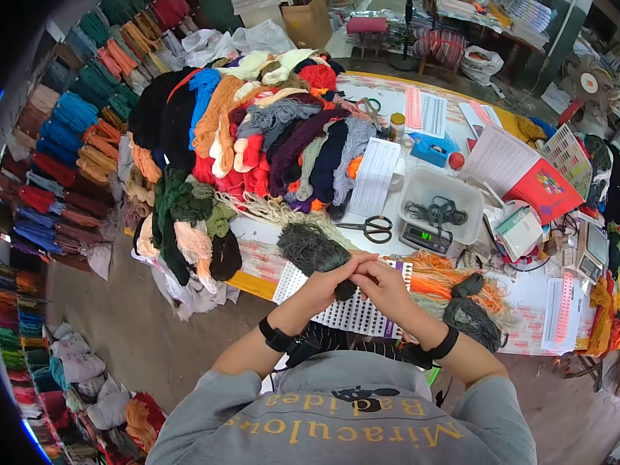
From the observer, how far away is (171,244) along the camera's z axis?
0.842 meters

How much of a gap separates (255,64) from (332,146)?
71.1cm

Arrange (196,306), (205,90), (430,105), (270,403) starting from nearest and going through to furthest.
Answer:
(270,403) < (205,90) < (430,105) < (196,306)

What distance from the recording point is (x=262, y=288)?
0.842 meters

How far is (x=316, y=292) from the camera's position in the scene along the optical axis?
36.5cm

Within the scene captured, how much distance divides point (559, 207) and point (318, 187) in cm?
96.5

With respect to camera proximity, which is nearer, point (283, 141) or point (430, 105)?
point (283, 141)

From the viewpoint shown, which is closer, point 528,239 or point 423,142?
point 528,239

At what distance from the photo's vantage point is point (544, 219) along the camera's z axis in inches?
25.16

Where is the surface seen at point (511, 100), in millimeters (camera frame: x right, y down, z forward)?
(2012, -1408, 1501)

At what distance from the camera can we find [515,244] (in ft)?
1.945

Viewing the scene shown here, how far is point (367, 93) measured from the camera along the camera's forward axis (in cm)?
101.9

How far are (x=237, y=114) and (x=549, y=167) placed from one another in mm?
1067

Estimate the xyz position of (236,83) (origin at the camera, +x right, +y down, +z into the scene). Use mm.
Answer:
(-316, -599, 795)

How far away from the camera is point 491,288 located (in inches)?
26.26

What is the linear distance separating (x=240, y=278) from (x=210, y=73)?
85.9 cm

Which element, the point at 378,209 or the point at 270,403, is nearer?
the point at 270,403

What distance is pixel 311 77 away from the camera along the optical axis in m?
0.926

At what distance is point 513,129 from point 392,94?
701 millimetres

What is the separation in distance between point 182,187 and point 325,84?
753mm

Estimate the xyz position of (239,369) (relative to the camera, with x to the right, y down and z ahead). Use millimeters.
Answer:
(-124, 225, 339)

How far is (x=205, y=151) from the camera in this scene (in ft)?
2.375

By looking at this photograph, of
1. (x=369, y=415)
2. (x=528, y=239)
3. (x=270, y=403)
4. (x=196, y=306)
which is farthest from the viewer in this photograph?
(x=196, y=306)
